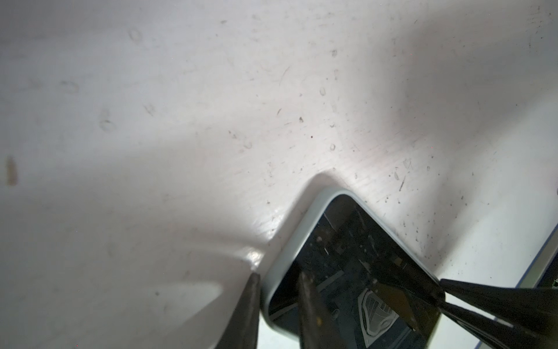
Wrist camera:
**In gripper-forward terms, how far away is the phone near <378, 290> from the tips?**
1.7 centimeters

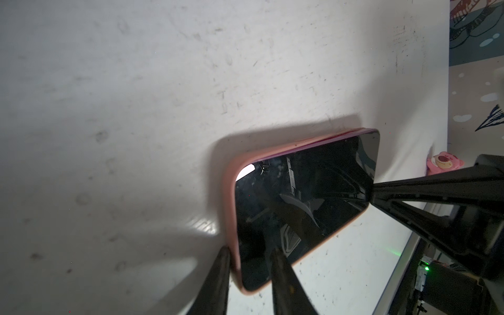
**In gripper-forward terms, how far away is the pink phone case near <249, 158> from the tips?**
1.7 centimeters

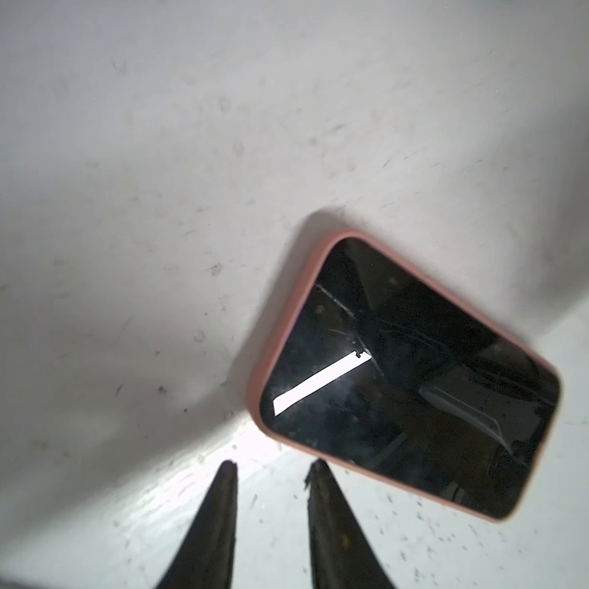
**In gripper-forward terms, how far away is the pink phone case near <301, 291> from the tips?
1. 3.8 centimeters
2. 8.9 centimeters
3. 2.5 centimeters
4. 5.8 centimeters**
1

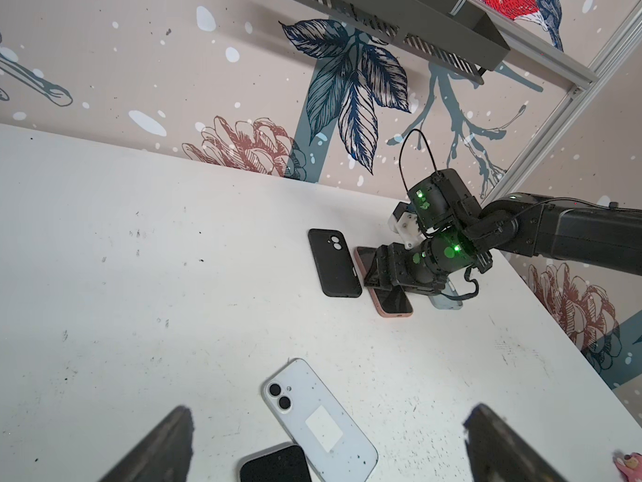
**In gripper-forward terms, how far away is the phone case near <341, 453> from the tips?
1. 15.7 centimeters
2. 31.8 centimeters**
1

